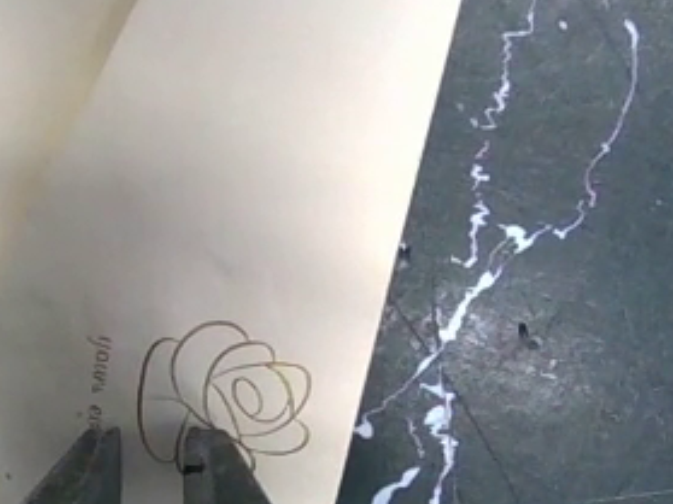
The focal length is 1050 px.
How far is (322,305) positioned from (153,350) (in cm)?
2.4

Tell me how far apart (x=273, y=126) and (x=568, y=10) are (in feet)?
0.13

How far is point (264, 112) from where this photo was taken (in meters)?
0.14

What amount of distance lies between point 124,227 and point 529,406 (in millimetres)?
62

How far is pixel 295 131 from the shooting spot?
0.448 ft

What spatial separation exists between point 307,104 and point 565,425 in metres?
0.06

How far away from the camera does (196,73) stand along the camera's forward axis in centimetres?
13.3

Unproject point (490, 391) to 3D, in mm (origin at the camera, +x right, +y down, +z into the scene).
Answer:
(21, 20, 150)

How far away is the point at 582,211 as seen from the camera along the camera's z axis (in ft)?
0.47

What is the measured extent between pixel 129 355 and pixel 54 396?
13 mm

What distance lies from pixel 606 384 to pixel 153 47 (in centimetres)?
7.8

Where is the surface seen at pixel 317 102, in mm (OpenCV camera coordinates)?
(-3, -19, 136)

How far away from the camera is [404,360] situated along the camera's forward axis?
148mm

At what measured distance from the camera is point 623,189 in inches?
5.62

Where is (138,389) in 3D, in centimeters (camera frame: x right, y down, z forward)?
(-2.8, 2.0, 14.7)

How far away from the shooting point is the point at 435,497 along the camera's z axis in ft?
0.51

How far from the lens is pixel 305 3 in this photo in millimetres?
132

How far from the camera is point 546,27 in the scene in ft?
0.45
